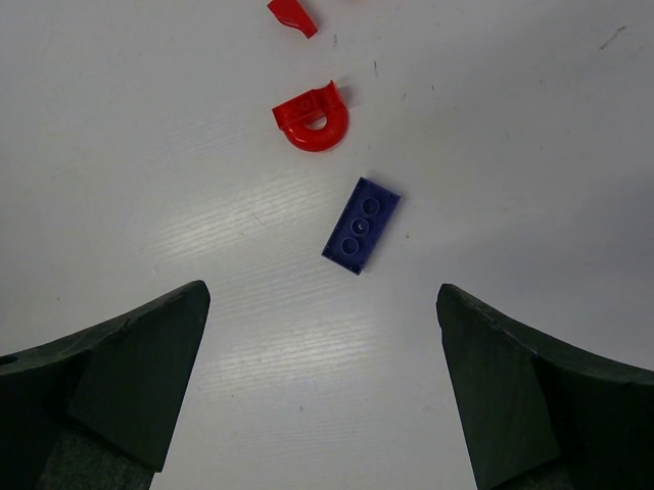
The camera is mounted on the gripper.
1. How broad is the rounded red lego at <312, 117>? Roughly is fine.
About 5 cm, judging by the image.
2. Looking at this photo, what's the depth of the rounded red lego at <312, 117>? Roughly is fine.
Maybe 29 cm.
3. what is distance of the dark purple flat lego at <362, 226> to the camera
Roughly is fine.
About 29 cm.
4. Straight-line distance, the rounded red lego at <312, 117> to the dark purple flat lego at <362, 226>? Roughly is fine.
~9 cm
